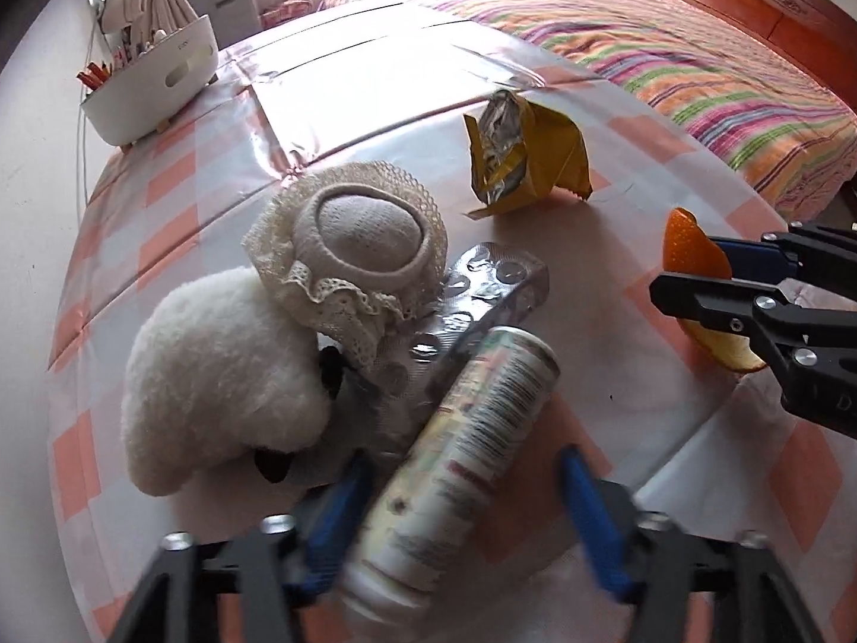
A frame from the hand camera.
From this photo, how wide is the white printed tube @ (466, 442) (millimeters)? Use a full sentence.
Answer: The real width of the white printed tube @ (466, 442) is roughly 27 mm.
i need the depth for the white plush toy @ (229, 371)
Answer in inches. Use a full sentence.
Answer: The distance between the lens and the white plush toy @ (229, 371) is 3.6 in.
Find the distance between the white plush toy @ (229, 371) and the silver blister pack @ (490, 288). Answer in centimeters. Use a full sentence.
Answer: Between the white plush toy @ (229, 371) and the silver blister pack @ (490, 288), the distance is 9.3 cm.
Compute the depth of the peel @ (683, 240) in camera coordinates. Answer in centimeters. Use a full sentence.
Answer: The peel @ (683, 240) has a depth from the camera of 11.5 cm.
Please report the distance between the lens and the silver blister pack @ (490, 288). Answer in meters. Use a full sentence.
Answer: The distance between the lens and the silver blister pack @ (490, 288) is 0.132 m.
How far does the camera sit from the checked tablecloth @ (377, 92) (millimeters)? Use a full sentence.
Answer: The estimated depth of the checked tablecloth @ (377, 92) from the camera is 236 mm.
